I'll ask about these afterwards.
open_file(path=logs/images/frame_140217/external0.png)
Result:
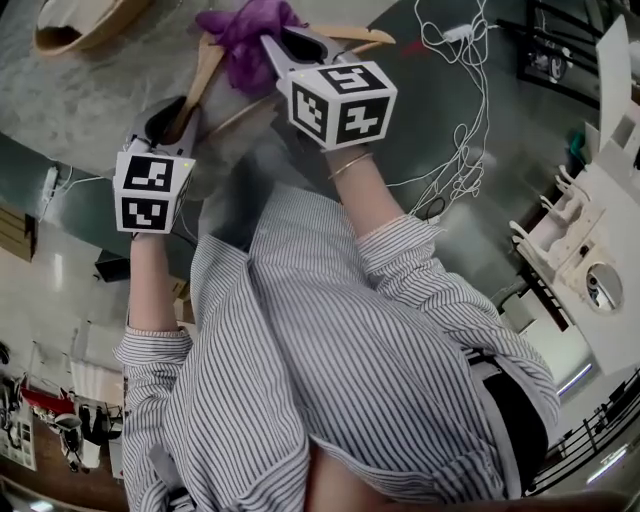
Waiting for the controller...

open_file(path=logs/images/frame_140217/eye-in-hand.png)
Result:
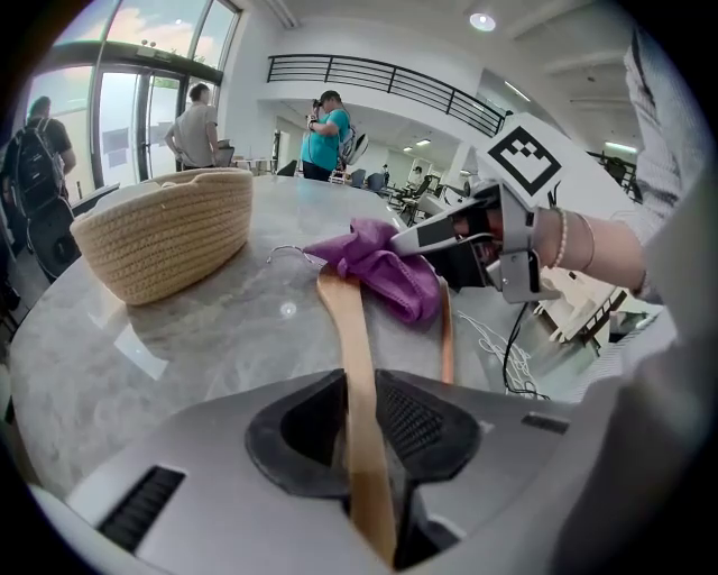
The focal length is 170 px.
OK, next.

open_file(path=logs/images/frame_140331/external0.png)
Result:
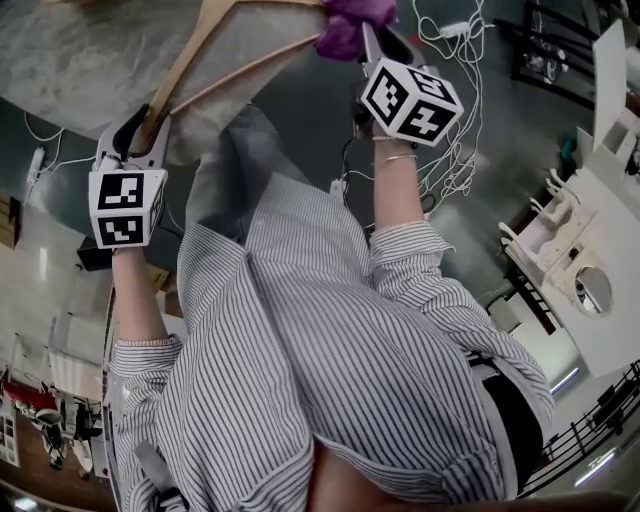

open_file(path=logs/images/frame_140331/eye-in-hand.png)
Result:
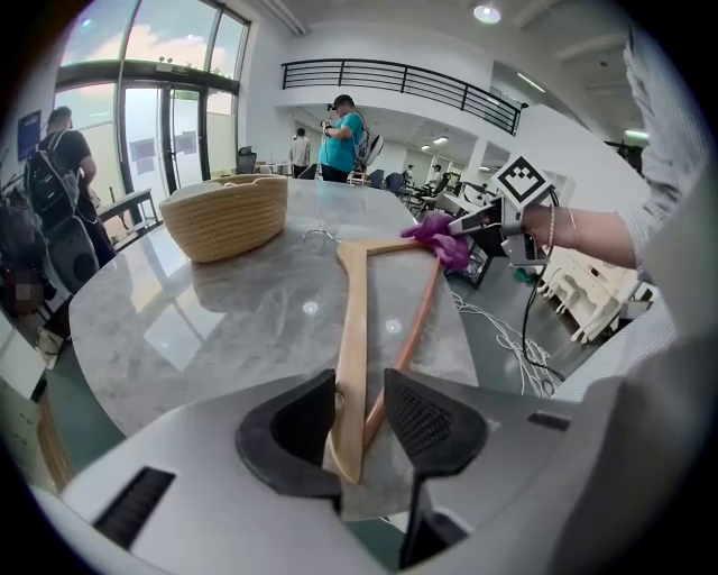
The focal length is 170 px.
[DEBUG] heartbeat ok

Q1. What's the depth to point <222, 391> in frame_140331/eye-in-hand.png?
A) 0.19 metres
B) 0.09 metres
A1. B) 0.09 metres

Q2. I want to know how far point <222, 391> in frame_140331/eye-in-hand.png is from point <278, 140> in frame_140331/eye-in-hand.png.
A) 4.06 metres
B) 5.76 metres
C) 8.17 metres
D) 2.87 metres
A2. B) 5.76 metres

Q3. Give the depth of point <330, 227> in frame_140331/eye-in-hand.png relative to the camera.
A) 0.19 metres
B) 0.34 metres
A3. B) 0.34 metres

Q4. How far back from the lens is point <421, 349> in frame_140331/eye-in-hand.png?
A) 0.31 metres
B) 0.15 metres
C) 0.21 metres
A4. B) 0.15 metres

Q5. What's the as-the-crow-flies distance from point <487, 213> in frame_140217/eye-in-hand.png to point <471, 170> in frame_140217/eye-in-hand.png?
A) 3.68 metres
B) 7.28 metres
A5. B) 7.28 metres

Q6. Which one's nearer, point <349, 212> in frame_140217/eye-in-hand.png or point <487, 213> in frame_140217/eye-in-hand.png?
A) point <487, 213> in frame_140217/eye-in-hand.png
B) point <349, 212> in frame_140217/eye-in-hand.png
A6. A) point <487, 213> in frame_140217/eye-in-hand.png

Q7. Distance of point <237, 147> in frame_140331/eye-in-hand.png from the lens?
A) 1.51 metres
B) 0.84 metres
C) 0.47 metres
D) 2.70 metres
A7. D) 2.70 metres

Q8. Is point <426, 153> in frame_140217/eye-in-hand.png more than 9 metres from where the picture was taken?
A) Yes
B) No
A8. B) No

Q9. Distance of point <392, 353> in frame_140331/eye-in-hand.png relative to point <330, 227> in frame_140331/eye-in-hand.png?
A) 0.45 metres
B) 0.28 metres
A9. B) 0.28 metres

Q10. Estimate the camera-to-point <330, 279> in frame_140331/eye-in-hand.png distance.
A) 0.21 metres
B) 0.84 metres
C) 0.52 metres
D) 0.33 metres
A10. A) 0.21 metres

